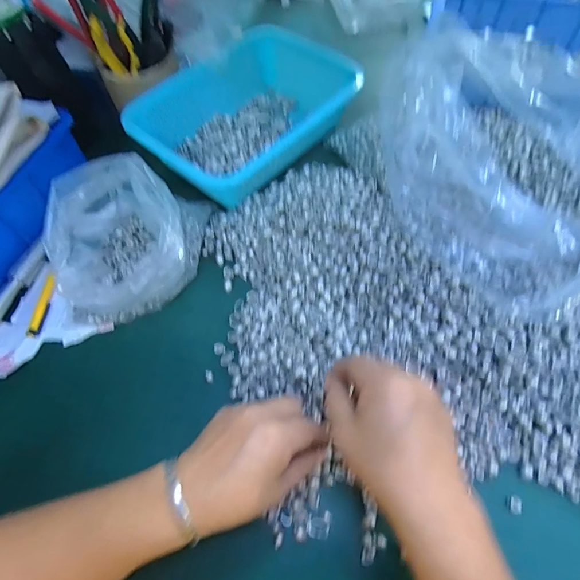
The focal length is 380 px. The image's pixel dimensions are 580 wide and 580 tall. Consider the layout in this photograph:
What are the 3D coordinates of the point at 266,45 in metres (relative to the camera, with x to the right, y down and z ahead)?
(-0.033, -0.344, 0.541)

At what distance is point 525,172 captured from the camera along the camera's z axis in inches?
15.64

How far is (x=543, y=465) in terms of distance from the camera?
0.31 meters

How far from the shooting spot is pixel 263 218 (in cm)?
42.4

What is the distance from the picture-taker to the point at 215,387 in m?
0.36

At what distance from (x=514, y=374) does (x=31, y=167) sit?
0.52 m

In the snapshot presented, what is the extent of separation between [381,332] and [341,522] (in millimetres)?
159

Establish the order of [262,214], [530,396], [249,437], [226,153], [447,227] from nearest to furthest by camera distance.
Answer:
[249,437], [530,396], [447,227], [262,214], [226,153]

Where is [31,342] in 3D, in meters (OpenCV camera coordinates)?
(-0.265, 0.054, 0.395)

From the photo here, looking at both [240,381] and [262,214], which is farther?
[262,214]

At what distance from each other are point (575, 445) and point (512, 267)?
6.31 inches

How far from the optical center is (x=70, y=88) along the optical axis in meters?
0.47

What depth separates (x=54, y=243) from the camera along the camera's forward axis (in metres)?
0.37

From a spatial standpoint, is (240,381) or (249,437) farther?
(240,381)

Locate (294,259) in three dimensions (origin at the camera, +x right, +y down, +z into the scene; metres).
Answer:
(0.005, -0.032, 0.405)

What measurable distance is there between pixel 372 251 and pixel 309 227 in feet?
0.24

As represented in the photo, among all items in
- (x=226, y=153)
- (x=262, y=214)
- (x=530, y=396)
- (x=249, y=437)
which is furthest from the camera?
(x=226, y=153)

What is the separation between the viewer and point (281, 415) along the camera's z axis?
0.28 m

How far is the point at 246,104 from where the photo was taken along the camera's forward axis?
1.792 feet

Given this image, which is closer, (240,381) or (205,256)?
(240,381)

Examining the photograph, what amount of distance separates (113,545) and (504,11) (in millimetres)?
772

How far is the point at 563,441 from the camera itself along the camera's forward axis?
0.32 metres

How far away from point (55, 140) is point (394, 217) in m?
0.38
